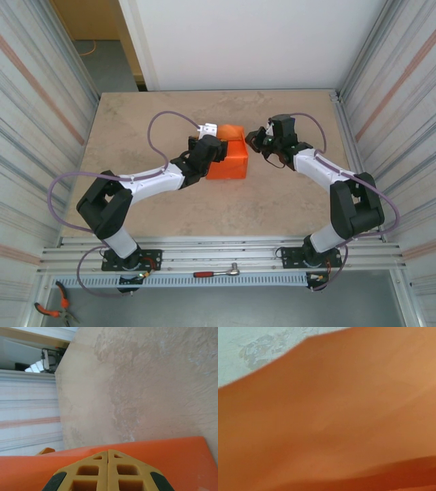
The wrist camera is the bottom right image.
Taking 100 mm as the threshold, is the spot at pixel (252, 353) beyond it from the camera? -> yes
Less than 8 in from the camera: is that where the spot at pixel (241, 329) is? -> no
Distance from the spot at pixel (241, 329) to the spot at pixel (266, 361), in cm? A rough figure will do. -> 9 cm
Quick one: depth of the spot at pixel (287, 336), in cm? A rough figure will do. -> 37 cm
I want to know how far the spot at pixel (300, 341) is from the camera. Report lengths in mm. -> 359 mm
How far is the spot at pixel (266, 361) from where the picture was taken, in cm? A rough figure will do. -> 34 cm
